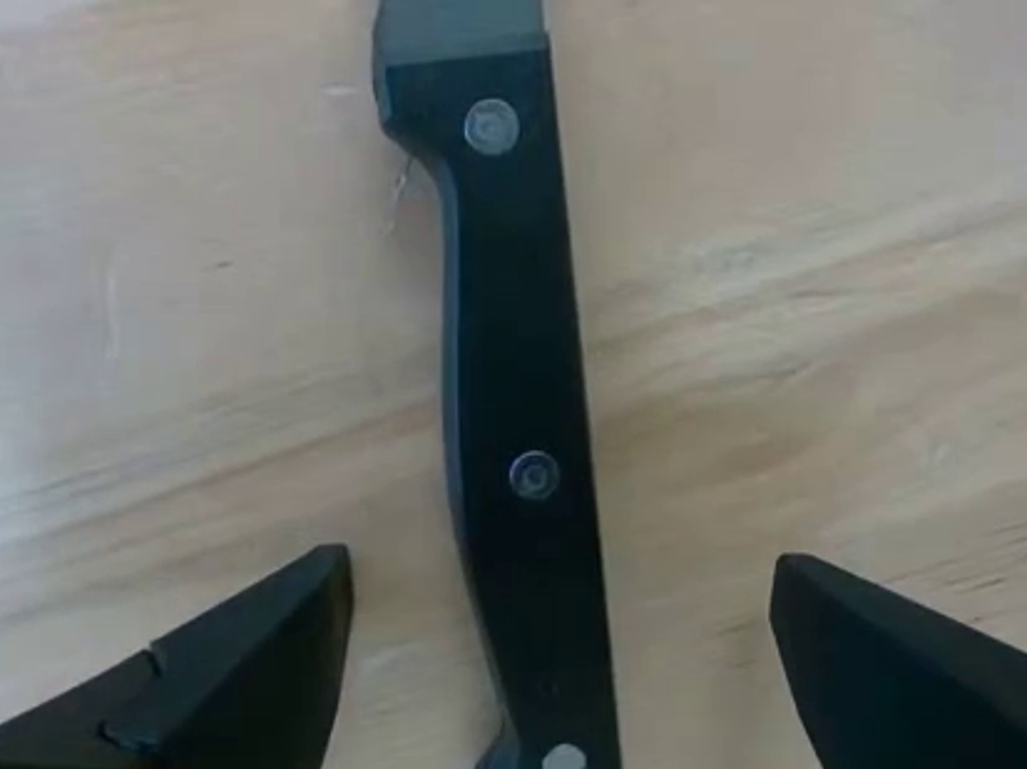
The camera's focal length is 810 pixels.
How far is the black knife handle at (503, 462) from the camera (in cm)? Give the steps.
Real span: about 1.6 cm
Edge pixels: (447, 470), (590, 452)
Span in the image = sqrt((590 - 447)^2 + (470 - 452)^2) = 144 px
Distance = focal length * real span / span in the image = 810 * 1.6 / 144 = 9.0 cm
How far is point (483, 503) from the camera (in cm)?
9.1
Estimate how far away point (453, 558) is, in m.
0.106
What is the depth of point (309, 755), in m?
0.090
